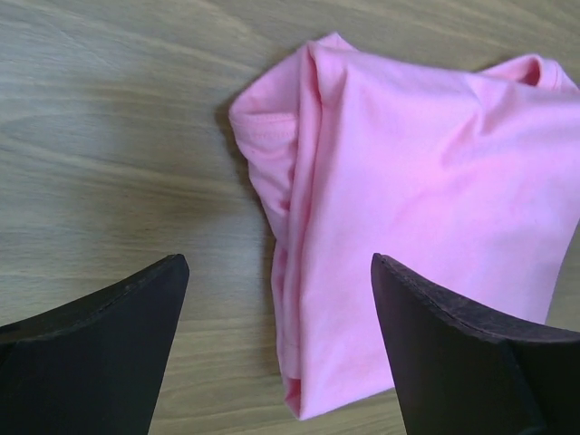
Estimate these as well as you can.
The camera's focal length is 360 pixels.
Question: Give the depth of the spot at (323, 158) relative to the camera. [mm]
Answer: Close to 174 millimeters.

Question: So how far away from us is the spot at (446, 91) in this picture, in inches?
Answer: Looks like 7.7 inches.

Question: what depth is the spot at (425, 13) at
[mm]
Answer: The spot at (425, 13) sits about 198 millimeters away.

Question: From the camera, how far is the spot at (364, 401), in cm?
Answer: Somewhere near 27.1 centimeters.

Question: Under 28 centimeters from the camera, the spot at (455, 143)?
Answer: Yes.

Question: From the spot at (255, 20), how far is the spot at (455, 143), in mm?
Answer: approx 131 millimeters

